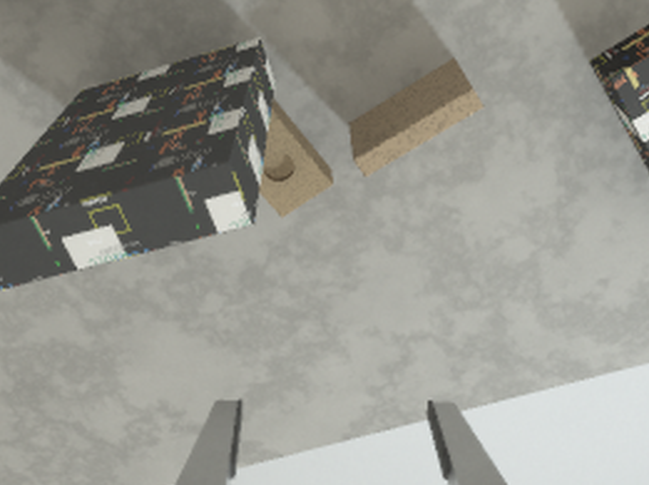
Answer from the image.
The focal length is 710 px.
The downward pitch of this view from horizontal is 58°.
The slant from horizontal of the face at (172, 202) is 0°.
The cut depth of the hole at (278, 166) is 0.7 cm.
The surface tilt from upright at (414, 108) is 1°.
